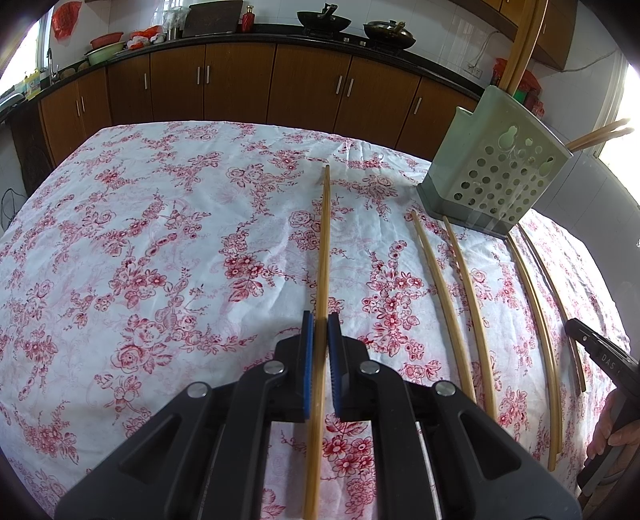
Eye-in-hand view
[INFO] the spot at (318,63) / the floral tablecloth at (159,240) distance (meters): 1.22
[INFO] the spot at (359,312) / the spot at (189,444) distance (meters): 0.11
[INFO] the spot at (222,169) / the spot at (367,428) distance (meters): 0.22
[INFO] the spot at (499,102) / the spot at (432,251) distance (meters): 0.13
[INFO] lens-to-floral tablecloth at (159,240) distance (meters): 0.14
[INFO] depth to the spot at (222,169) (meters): 0.20
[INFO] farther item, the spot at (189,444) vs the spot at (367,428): spot at (367,428)
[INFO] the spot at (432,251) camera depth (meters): 0.18
